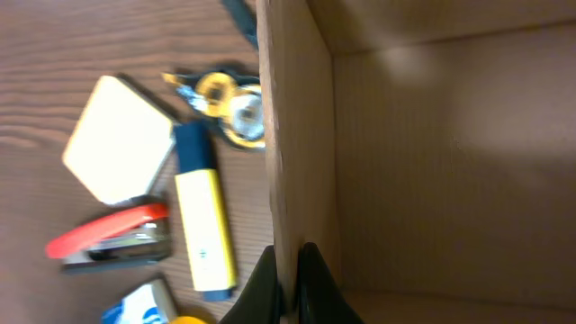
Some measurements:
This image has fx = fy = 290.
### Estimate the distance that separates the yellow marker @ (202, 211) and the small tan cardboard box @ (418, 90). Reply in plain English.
In the real scene, the yellow marker @ (202, 211) and the small tan cardboard box @ (418, 90) are separated by 6 inches, point to point.

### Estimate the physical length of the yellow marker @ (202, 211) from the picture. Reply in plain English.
At its longest, the yellow marker @ (202, 211) measures roughly 4 inches.

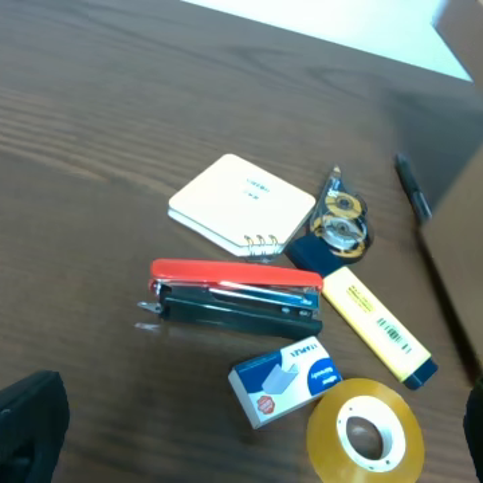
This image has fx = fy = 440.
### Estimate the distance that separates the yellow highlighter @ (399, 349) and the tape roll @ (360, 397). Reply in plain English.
In the real scene, the yellow highlighter @ (399, 349) and the tape roll @ (360, 397) are separated by 2 inches, point to point.

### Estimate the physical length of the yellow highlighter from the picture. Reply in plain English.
At its longest, the yellow highlighter measures roughly 5 inches.

